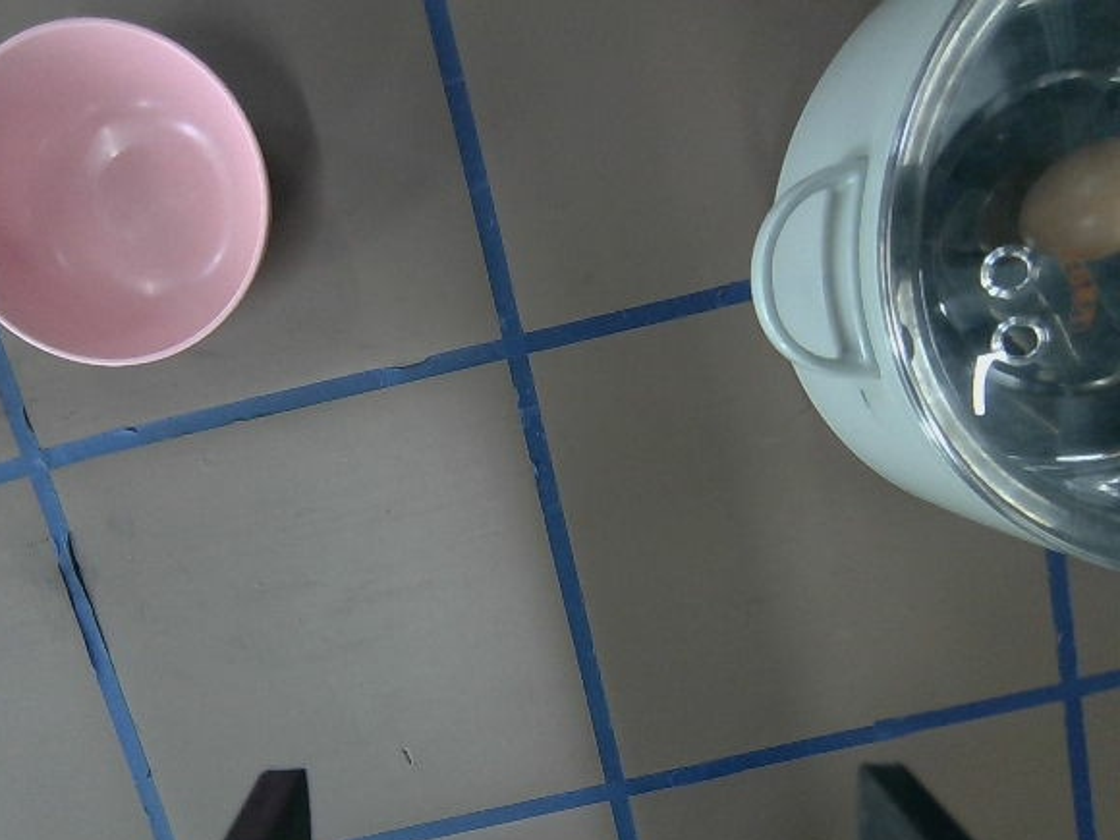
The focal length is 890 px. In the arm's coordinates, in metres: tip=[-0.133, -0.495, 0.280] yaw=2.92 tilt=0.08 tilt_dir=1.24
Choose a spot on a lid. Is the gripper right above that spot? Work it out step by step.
Lid: pixel (1001, 188)
Where the gripper would land: (538, 477)
Error right in the picture ≈ 0.194 m
Error up in the picture ≈ 0.130 m
Picture right, in the arm's axes = (cos(yaw), sin(yaw)) = (cos(2.92), sin(2.92)) = (-0.976, 0.220)
Picture up, in the arm's axes = (-sin(yaw), cos(yaw)) = (-0.220, -0.976)
Move = error right × picture right + error up × picture up = 0.194 × (-0.976, 0.220) + 0.130 × (-0.220, -0.976) = (-0.218, -0.084) m
Goal = tip + move = (-0.133, -0.495) + (-0.218, -0.084) = (-0.351, -0.579) m
Distance to move = √((-0.218)² + (-0.084)²) = 0.234 m
Lined up (within 0.02 m)? 0.234 ≥ 0.02, so no
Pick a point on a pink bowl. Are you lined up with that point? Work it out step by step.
Pink bowl: pixel (105, 197)
Where the gripper would land: (538, 477)
Error right in the picture ≈ -0.193 m
Error up in the picture ≈ 0.131 m
Picture right, in the arm's axes = (cos(yaw), sin(yaw)) = (cos(2.92), sin(2.92)) = (-0.976, 0.220)
Picture up, in the arm's axes = (-sin(yaw), cos(yaw)) = (-0.220, -0.976)
Move = error right × picture right + error up × picture up = -0.193 × (-0.976, 0.220) + 0.131 × (-0.220, -0.976) = (0.160, -0.170) m
Goal = tip + move = (-0.133, -0.495) + (0.160, -0.170) = (0.027, -0.665) m
Distance to move = √(0.160² + (-0.170)²) = 0.233 m
Lined up (within 0.02 m)? 0.233 ≥ 0.02, so no
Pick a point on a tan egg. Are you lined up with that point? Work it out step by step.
Tan egg: pixel (1070, 207)
Where the gripper would land: (538, 477)
Error right in the picture ≈ 0.211 m
Error up in the picture ≈ 0.120 m
Picture right, in the arm's axes = (cos(yaw), sin(yaw)) = (cos(2.92), sin(2.92)) = (-0.976, 0.220)
Picture up, in the arm's axes = (-sin(yaw), cos(yaw)) = (-0.220, -0.976)
Move = error right × picture right + error up × picture up = 0.211 × (-0.976, 0.220) + 0.120 × (-0.220, -0.976) = (-0.232, -0.071) m
Goal = tip + move = (-0.133, -0.495) + (-0.232, -0.071) = (-0.365, -0.566) m
Distance to move = √((-0.232)² + (-0.071)²) = 0.243 m
Lined up (within 0.02 m)? 0.243 ≥ 0.02, so no
